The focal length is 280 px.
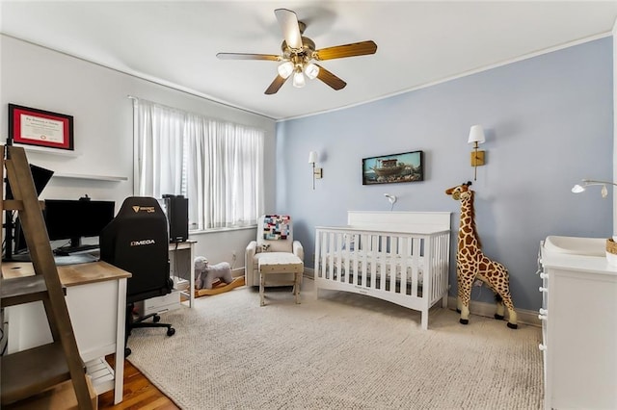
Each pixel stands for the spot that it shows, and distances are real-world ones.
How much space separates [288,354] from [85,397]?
1349 mm

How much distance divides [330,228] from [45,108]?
9.52ft

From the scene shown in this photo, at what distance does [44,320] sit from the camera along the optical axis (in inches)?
54.7

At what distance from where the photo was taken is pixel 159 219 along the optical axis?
2178 mm

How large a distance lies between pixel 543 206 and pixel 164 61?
3806 millimetres

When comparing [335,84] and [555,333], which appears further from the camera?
[335,84]

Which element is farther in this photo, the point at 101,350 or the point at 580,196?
the point at 580,196

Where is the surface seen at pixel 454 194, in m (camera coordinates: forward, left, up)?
(2.80, -1.44, 0.10)

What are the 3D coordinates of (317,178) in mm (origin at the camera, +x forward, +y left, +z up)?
(4273, -138, 399)

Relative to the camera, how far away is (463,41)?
241cm

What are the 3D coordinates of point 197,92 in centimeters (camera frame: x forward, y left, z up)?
(355, 139, 141)

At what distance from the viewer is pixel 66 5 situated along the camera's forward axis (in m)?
2.00

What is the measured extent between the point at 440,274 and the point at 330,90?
94.6 inches

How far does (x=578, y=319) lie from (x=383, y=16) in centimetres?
220

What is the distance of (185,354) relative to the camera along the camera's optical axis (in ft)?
6.74

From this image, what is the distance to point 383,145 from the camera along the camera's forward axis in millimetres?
3623

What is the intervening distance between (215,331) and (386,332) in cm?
146

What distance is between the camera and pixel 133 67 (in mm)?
2908

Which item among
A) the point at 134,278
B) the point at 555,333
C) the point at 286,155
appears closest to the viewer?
the point at 555,333

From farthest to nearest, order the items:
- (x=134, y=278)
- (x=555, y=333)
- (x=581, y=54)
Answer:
(x=581, y=54), (x=134, y=278), (x=555, y=333)

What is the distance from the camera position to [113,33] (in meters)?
2.31

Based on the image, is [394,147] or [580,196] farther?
[394,147]

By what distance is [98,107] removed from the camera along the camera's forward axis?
2855mm
